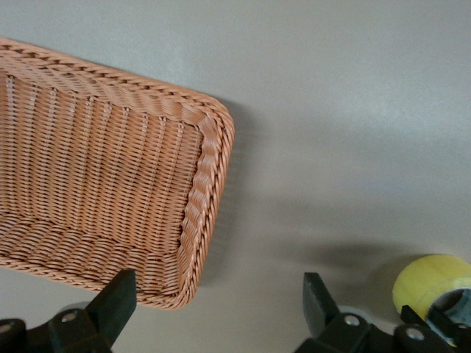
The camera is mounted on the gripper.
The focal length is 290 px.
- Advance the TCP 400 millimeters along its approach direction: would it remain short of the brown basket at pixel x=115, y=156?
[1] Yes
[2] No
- 2
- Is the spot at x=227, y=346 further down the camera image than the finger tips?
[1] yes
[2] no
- 1
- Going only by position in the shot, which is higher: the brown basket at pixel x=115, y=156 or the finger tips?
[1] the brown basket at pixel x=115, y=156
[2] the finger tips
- 1
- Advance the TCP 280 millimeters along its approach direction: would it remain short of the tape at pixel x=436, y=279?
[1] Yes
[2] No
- 2
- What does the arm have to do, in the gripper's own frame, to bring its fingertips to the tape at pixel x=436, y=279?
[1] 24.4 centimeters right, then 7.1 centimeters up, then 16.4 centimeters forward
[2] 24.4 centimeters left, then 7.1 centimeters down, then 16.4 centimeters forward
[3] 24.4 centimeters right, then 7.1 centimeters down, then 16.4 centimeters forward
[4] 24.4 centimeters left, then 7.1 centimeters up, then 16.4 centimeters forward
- 3
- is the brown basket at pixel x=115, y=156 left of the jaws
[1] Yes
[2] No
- 1
